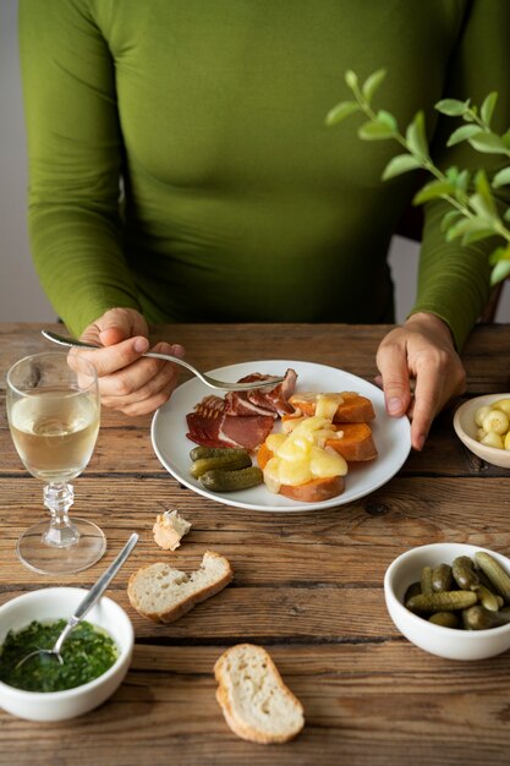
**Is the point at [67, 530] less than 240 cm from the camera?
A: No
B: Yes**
B

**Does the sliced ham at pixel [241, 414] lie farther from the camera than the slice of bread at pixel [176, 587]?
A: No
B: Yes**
B

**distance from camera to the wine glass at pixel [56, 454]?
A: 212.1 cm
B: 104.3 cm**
B

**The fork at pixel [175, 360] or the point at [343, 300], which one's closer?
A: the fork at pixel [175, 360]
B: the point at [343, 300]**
A

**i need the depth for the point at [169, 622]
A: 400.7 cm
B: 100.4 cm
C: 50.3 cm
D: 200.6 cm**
B

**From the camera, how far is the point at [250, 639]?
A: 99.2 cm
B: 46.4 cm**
A

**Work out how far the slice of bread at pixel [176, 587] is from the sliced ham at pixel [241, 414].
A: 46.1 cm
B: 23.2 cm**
B

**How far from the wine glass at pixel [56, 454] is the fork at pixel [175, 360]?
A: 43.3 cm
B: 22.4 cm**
B

